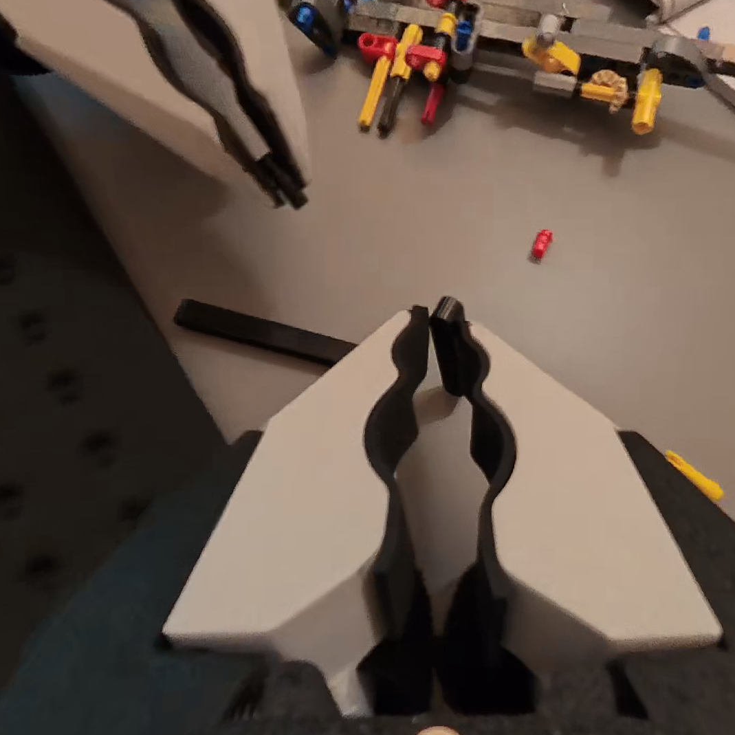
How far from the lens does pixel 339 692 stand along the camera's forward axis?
144 millimetres

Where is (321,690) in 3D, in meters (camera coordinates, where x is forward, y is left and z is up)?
(0.058, 0.004, -0.034)

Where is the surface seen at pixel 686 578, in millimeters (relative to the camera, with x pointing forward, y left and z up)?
(64, -41, -27)

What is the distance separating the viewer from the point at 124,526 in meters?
0.15

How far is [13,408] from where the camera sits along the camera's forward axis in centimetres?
16.5

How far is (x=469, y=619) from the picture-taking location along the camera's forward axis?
0.512 feet

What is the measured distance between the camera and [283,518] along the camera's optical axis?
8.1 centimetres

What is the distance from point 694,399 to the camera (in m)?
0.18

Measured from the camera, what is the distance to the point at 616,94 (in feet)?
0.66

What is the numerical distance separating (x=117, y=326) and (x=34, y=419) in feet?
0.11

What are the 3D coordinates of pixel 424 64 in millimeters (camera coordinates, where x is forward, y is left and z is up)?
(207, -23, 111)

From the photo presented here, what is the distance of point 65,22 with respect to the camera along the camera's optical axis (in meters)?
0.14

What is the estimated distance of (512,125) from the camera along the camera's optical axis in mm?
223
